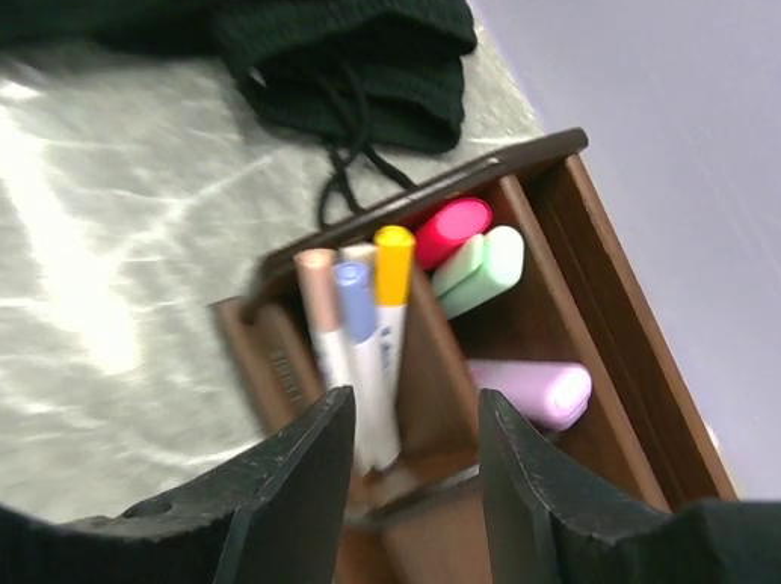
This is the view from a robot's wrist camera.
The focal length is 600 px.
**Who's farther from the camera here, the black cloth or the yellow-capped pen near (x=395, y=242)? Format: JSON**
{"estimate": "black cloth"}

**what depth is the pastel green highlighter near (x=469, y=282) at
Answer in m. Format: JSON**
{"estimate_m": 0.222}

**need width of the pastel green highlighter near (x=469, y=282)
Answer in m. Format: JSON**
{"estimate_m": 0.022}

